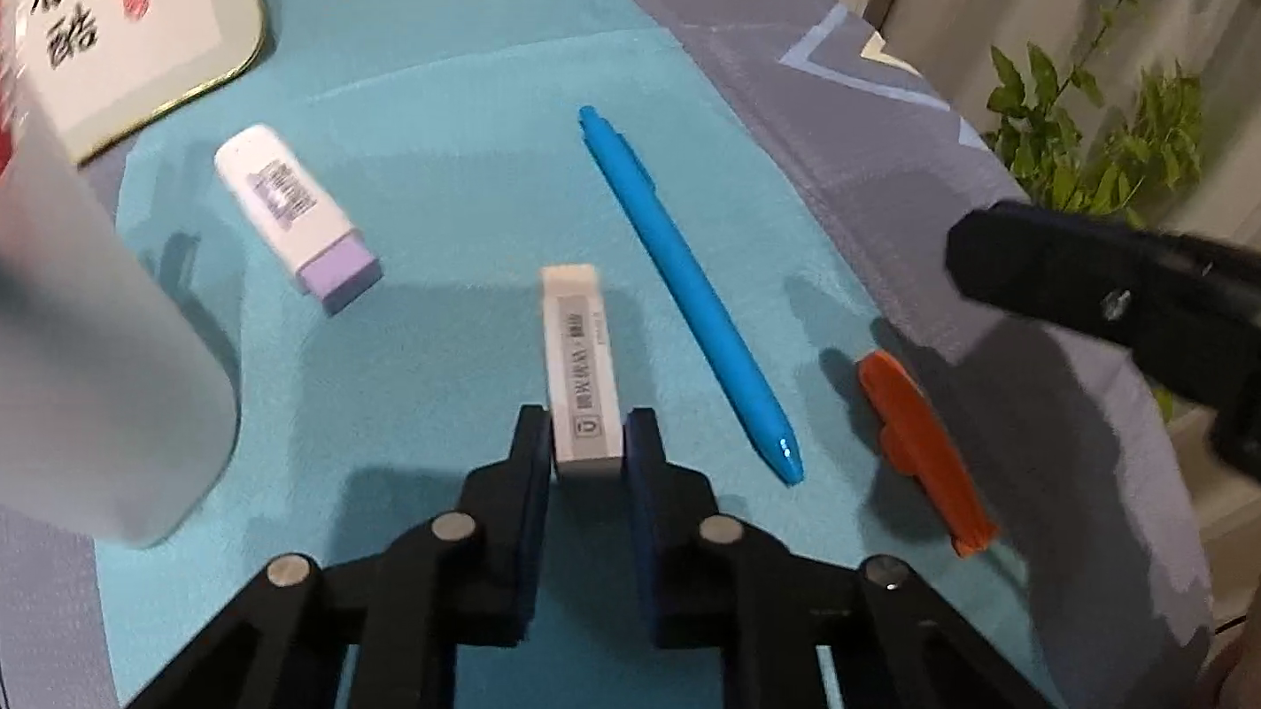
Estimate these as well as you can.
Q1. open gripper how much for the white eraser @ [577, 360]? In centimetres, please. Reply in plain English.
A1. To fit around the white eraser @ [577, 360], the fingers should spread 1.6 centimeters.

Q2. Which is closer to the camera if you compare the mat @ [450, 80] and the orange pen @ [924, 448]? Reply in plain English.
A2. Between the mat @ [450, 80] and the orange pen @ [924, 448], the one more in the foreground is the orange pen.

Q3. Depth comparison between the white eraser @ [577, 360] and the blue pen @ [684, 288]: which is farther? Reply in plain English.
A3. Of the white eraser @ [577, 360] and the blue pen @ [684, 288], the one with the larger depth is the blue pen.

